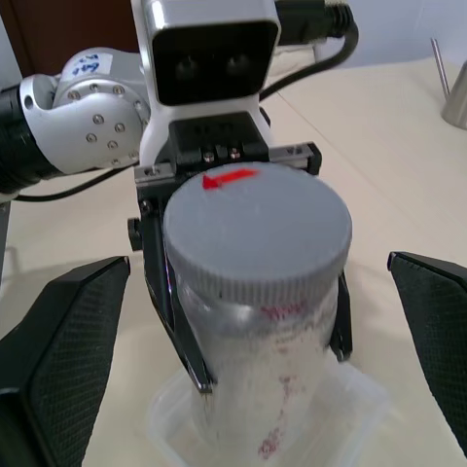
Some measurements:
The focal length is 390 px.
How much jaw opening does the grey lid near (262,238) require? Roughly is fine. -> around 5cm
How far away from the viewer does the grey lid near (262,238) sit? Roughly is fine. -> around 9cm
